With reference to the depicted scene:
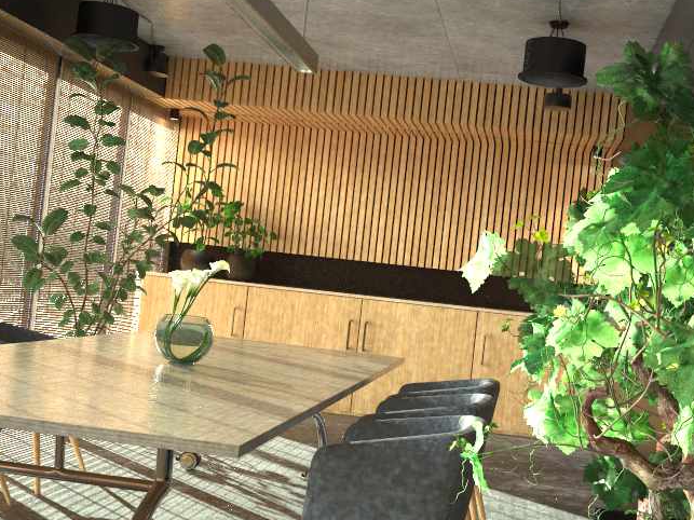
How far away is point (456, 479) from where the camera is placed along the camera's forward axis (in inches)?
138

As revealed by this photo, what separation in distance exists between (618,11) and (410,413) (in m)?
3.63

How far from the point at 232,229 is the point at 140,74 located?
6.65 ft

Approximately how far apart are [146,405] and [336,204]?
742cm

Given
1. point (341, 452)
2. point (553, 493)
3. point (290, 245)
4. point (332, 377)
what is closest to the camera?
point (341, 452)

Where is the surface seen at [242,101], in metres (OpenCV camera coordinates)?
(-1.05, -1.60, 9.83)

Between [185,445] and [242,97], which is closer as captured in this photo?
[185,445]

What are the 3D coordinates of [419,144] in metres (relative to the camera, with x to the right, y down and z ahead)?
(0.81, -1.29, 10.63)

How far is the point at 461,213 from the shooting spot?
10.5m

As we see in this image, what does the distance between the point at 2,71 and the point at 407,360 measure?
4.74 m

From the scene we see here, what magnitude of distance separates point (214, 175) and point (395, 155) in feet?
6.84

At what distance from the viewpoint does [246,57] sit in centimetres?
960

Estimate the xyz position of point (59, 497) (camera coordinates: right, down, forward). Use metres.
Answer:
(-1.66, 1.39, 5.69)

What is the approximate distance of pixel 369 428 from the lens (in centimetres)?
416

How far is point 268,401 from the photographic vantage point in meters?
3.85

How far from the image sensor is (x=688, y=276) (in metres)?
1.41

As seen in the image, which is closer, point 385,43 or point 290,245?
point 385,43

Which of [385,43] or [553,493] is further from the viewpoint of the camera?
[385,43]

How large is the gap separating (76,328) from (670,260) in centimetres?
771

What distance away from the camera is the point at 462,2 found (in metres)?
6.85

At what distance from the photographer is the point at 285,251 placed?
10861mm

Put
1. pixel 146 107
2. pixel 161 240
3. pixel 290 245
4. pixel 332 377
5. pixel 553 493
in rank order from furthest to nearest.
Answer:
pixel 290 245
pixel 146 107
pixel 161 240
pixel 553 493
pixel 332 377

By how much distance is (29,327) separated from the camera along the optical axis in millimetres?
8351
